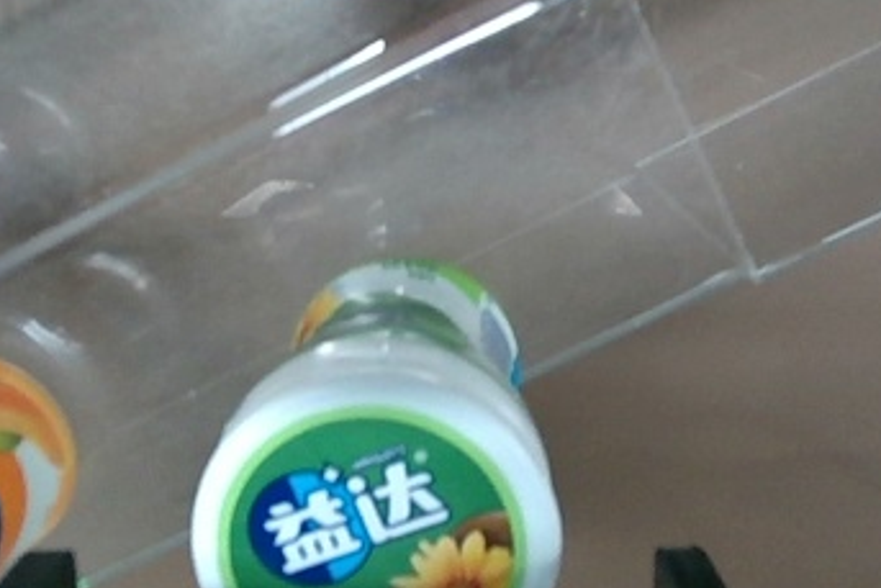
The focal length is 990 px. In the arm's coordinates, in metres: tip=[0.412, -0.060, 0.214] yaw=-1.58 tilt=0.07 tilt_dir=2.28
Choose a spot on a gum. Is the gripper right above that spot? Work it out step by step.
Gum: pixel (378, 530)
Spot straight below the gripper: (375, 559)
Gap right in the image ≈ 0.002 m
Gap up in the image ≈ 0.009 m
Image right, in the arm's axes = (cos(yaw), sin(yaw)) = (cos(-1.58), sin(-1.58)) = (-0.009, -1.000)
Image up, in the arm's axes = (-sin(yaw), cos(yaw)) = (1.000, -0.009)
Move = gap right · image right + gap up · image up = 0.002 · (-0.009, -1.000) + 0.009 · (1.000, -0.009) = (0.009, -0.002) m
New position = tip + move = (0.412, -0.060) + (0.009, -0.002) = (0.421, -0.062) m
Distance to move = √(0.009² + (-0.002)²) = 0.009 m
Lined up (within 0.02 m)? 0.009 < 0.02, so yes
